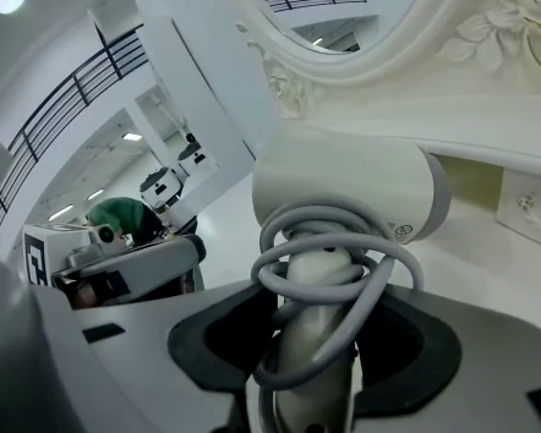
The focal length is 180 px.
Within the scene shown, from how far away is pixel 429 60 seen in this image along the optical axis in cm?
11.7

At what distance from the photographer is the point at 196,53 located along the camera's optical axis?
917 mm

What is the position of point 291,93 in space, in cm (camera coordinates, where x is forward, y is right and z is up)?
(39.6, 4.2, 30.2)

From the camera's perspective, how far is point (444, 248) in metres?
0.127

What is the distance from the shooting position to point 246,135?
1.183 m

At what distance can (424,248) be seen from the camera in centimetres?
14.2

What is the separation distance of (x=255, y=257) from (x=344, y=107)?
318mm

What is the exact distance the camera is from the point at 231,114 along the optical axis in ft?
3.765

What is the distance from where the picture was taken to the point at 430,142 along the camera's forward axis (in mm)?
107

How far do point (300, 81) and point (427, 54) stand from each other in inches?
11.30

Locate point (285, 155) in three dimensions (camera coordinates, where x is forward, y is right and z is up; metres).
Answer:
(0.095, 0.007, 0.032)

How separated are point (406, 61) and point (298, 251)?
10.16 inches

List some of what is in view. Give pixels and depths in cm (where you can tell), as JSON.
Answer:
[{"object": "grey cord", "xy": [332, 257]}, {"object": "barrel", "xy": [343, 184], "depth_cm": 8.9}]

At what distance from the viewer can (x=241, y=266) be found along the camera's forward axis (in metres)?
0.303

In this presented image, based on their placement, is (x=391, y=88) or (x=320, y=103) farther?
(x=320, y=103)

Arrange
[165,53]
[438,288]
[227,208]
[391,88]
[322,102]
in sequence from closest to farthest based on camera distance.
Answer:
[438,288]
[391,88]
[322,102]
[227,208]
[165,53]

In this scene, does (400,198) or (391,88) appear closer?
(400,198)

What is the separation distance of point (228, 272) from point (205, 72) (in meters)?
1.307
